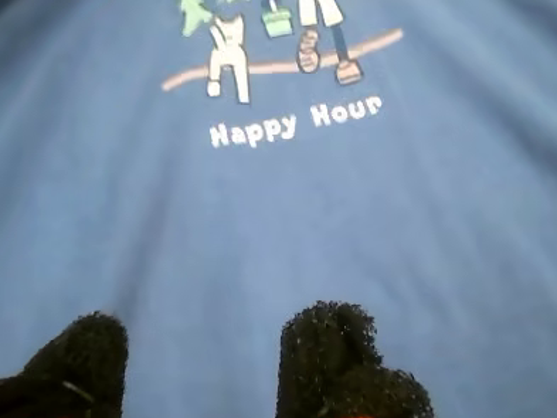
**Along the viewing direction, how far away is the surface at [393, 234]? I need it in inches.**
8

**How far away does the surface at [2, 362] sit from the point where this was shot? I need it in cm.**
19

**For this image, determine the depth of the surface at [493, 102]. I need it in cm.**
21

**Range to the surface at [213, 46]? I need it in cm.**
22

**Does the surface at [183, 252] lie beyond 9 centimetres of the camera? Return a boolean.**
True

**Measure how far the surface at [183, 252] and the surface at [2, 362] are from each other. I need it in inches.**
3

